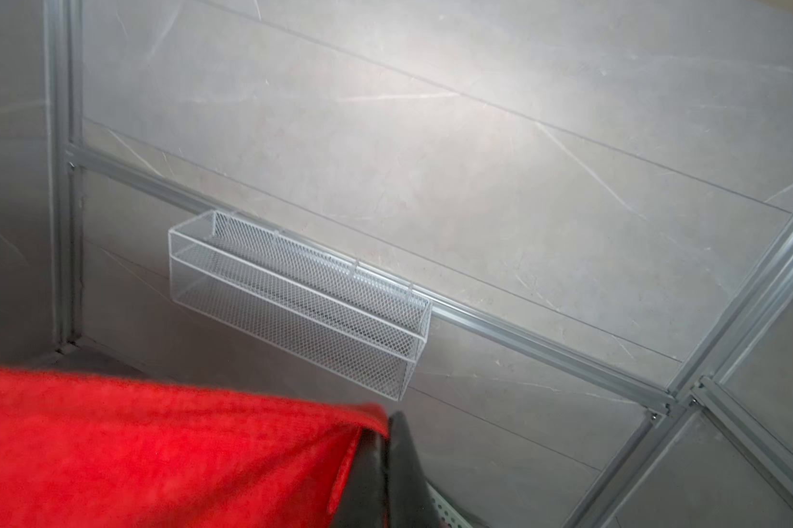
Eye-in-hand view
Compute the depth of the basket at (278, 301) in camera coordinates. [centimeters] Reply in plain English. The camera is 51.2 centimeters from the basket at (278, 301).
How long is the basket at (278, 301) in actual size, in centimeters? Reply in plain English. I'd put the basket at (278, 301) at 43.3 centimeters.
